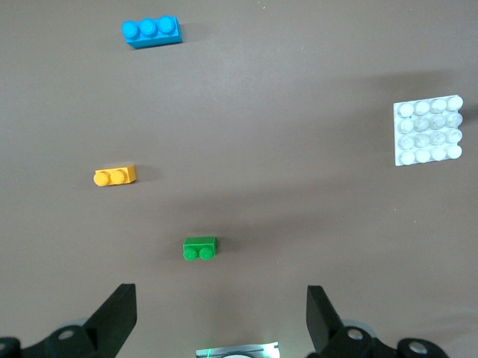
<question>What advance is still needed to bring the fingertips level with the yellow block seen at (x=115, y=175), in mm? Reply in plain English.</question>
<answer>Only counting the approach direction, the yellow block seen at (x=115, y=175) is forward of the fingertip plane by 378 millimeters.</answer>
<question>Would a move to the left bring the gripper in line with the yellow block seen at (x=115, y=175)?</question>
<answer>Yes.</answer>
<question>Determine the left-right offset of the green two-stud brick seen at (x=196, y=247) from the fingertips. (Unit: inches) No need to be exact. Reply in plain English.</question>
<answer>Relative to the jaws, the side-to-side position of the green two-stud brick seen at (x=196, y=247) is 3 inches left.</answer>
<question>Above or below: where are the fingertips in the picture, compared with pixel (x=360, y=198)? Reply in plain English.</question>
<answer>The fingertips appear below pixel (x=360, y=198) in the picture.</answer>
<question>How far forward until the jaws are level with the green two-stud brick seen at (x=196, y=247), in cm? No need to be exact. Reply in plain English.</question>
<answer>Looking down the gripper's axis, the fingertips are behind the green two-stud brick seen at (x=196, y=247) by 40 centimeters.</answer>
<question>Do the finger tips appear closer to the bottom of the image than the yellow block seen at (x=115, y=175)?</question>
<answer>Yes.</answer>
